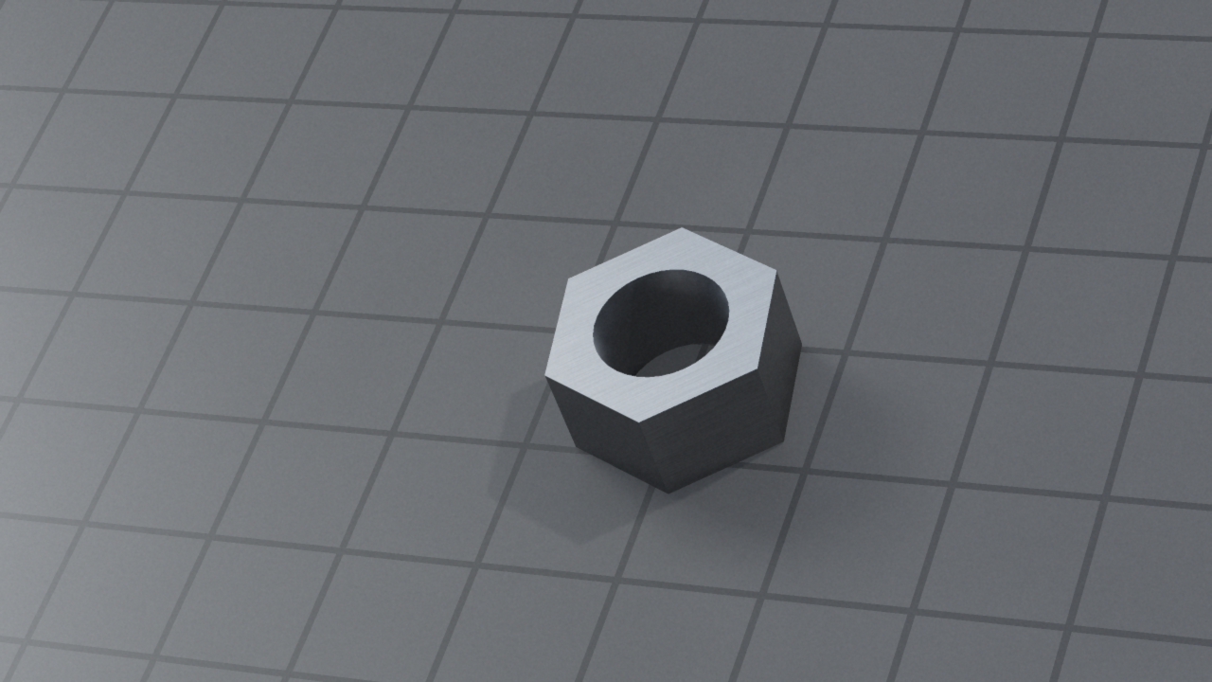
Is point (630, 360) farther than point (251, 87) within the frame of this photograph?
No

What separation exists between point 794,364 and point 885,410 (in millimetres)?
20

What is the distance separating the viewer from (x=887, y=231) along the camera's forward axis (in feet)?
2.094

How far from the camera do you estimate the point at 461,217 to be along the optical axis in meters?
0.670

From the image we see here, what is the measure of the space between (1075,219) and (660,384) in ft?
0.278

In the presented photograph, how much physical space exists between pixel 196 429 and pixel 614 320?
0.283 ft

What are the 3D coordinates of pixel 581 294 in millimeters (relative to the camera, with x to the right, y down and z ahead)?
(-4, -8, 620)

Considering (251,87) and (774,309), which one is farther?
(251,87)

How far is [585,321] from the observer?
615mm

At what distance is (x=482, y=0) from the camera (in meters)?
0.710

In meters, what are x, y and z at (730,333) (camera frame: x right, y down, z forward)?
(0.021, -0.001, 0.604)

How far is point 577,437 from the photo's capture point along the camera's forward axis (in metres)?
0.620

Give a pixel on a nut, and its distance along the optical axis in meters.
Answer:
(661,318), 0.627 meters

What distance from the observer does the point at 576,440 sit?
622mm

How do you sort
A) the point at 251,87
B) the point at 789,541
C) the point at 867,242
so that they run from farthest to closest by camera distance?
the point at 251,87 > the point at 867,242 > the point at 789,541

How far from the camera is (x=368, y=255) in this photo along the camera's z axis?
0.670 meters

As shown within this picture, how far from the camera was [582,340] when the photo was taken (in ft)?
2.009

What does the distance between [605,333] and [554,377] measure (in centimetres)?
1.6
